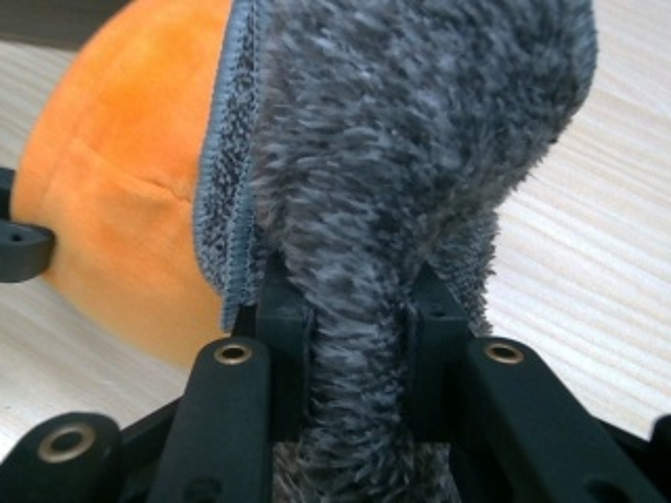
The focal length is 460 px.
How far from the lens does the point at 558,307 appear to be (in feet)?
0.746

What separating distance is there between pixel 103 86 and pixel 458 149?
0.334ft

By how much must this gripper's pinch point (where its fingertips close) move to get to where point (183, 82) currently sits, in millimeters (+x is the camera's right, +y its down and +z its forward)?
(-41, -52, 7)

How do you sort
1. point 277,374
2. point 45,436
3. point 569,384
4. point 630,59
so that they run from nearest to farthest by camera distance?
point 45,436 < point 277,374 < point 569,384 < point 630,59

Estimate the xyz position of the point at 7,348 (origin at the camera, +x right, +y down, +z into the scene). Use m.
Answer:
(-0.140, 0.042, 0.183)

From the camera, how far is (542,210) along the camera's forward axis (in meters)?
0.250

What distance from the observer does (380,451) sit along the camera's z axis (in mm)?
77

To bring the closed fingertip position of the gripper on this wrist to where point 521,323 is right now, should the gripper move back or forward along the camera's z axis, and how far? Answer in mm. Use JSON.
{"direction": "forward", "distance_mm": 108}

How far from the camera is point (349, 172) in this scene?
0.073m

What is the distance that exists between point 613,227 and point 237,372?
24.8cm

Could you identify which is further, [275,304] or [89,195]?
[89,195]

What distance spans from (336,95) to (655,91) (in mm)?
314

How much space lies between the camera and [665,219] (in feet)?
0.849

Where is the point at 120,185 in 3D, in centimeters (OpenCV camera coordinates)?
(-5.9, -1.8, 12.1)

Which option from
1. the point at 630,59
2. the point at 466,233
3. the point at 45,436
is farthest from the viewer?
the point at 630,59

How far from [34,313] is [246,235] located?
159 millimetres

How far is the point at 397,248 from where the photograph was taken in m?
0.078

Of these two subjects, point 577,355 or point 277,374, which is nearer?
point 277,374

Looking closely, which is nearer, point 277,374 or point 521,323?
point 277,374

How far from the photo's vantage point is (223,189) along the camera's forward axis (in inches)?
3.37

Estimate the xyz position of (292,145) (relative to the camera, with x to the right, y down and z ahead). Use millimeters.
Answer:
(-7, -18, 75)

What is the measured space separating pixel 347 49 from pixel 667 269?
0.246 m

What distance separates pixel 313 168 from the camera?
0.075 meters

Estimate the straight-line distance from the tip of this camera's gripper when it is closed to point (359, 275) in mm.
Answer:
37

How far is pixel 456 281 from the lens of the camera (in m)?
0.107

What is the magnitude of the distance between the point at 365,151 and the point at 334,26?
19 millimetres

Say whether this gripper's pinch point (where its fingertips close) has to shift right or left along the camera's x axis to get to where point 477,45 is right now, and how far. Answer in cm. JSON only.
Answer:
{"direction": "right", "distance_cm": 2.0}
